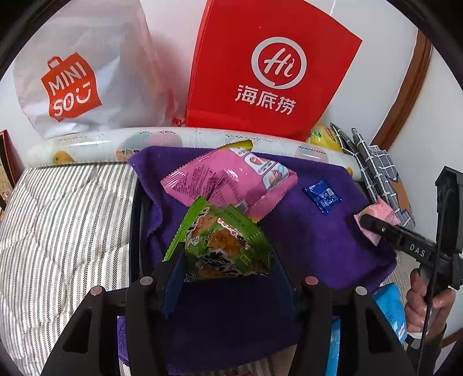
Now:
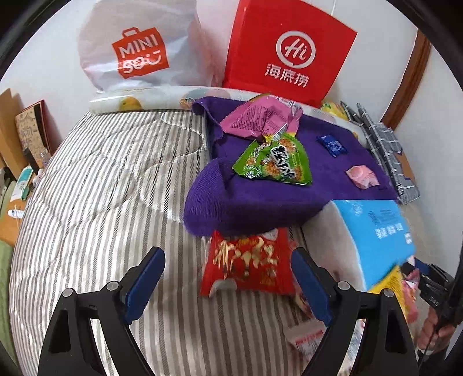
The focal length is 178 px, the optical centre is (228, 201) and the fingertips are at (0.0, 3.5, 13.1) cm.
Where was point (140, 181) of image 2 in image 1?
[70, 290]
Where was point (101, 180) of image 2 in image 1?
[36, 278]
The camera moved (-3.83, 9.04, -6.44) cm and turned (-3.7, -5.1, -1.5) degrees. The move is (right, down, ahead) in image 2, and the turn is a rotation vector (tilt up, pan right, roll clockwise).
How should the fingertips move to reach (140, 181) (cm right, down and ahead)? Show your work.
In image 1: (70, 290)
Lens distortion: too large to triangulate
Depth ≈ 17.8 cm
Right of the camera ≈ -9.7 cm
Down from the camera ≈ -2.1 cm
From the fingertips = (right, down, depth) - fingertips = (-9.7, -2.1, 17.8) - (0.0, 3.5, 13.1) = (-9.7, -5.6, 4.7) cm
Is that point where the fingertips would close? no
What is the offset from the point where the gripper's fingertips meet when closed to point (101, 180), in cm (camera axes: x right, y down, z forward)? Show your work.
In image 1: (36, 278)
Lens distortion: too large to triangulate
Depth ≈ 16.6 cm
Right of the camera ≈ -14.6 cm
Down from the camera ≈ -2.4 cm
From the fingertips = (right, down, depth) - fingertips = (-14.6, -2.4, 16.6) - (0.0, 3.5, 13.1) = (-14.6, -5.9, 3.5) cm
Is that point where the fingertips would close? no
